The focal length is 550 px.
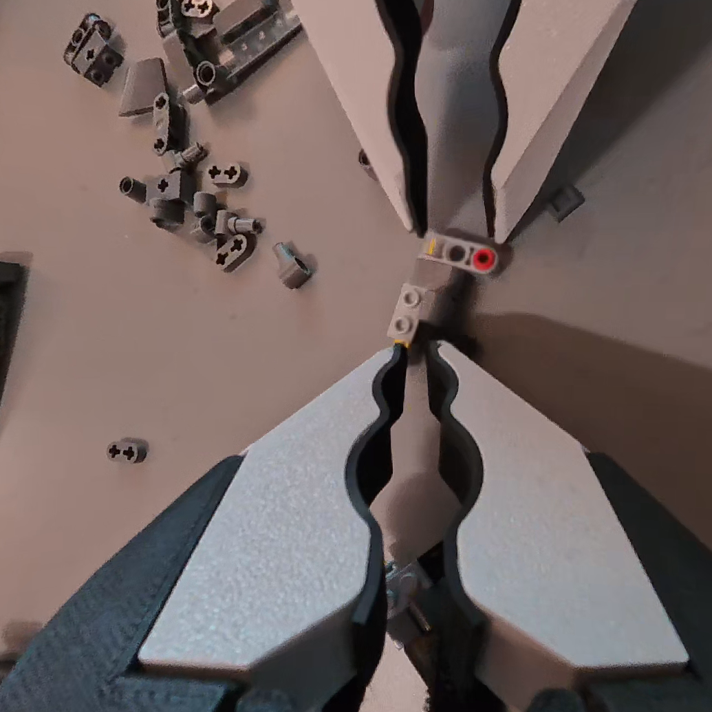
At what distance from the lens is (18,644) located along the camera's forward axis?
0.23m

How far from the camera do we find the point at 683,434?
5.02 inches

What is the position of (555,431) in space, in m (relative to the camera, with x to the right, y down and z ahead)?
(0.037, 0.014, 0.096)

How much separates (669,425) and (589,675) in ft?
0.30

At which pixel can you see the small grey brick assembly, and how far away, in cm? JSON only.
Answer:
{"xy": [441, 278], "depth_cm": 15.6}

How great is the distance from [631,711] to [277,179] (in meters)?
0.18

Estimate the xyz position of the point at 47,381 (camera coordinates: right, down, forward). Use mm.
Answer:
(-122, 12, 242)

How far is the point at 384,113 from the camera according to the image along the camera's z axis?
0.436 feet

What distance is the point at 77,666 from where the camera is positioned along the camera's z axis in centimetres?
6.4

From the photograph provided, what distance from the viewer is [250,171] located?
207 mm

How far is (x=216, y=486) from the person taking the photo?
9.0 cm

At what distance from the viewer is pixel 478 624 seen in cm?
6.4

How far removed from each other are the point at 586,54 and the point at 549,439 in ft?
0.25

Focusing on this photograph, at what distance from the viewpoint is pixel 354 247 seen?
0.597ft
